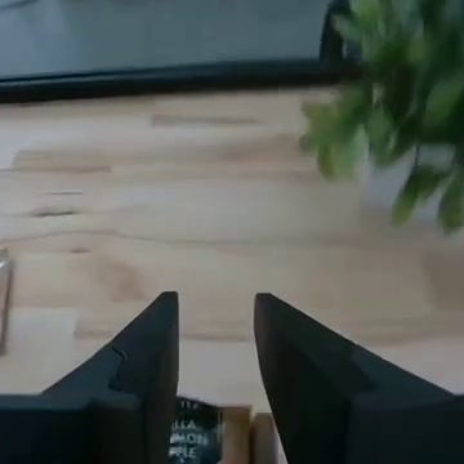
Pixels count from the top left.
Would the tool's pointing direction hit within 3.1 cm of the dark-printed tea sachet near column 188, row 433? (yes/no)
no
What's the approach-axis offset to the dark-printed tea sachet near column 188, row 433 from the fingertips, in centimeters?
2.3
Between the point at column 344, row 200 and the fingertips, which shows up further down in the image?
the fingertips
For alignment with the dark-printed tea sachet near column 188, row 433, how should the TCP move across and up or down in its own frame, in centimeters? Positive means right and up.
-0.7, -6.7
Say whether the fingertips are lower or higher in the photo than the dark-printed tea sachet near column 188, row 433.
higher
